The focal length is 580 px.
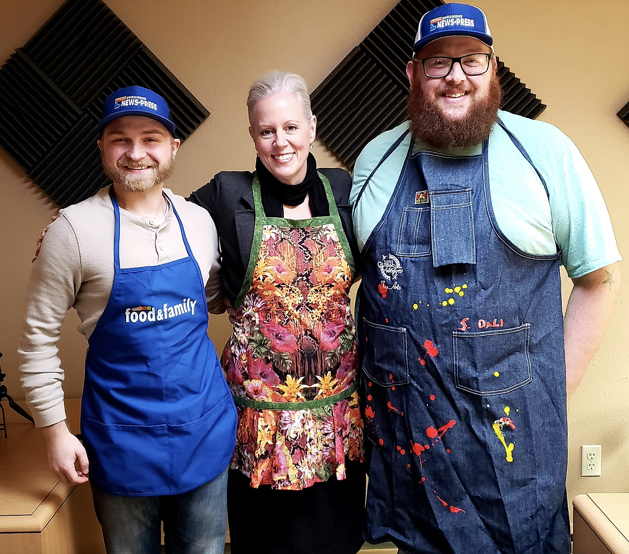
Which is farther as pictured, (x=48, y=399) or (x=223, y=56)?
(x=223, y=56)

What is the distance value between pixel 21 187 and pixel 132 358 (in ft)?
4.67

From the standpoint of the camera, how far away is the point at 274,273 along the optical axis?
1.66 m

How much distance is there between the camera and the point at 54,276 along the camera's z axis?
143 centimetres

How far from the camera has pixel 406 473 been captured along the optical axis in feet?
5.27

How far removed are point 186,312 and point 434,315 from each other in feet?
2.16

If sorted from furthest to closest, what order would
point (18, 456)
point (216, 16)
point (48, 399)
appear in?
point (216, 16), point (18, 456), point (48, 399)

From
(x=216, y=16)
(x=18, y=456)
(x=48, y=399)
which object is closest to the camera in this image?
(x=48, y=399)

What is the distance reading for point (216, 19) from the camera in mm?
2422

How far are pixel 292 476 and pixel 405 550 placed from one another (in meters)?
0.38

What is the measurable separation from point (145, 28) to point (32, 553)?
6.52 ft

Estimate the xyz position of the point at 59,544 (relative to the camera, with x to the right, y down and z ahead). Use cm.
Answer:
(-75, 79, 171)

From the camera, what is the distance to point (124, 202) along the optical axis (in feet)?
5.07

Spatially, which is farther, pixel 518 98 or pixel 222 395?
pixel 518 98

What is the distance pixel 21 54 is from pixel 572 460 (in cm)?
301

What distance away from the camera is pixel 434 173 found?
1594 millimetres

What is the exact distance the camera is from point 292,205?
174 centimetres

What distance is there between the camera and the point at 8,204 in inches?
98.3

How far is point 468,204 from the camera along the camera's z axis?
1534mm

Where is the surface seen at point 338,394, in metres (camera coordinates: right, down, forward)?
(0.07, 0.35, 1.71)

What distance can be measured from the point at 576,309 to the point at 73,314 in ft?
6.69

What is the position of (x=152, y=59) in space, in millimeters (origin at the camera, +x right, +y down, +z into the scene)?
(-674, -902, 2404)
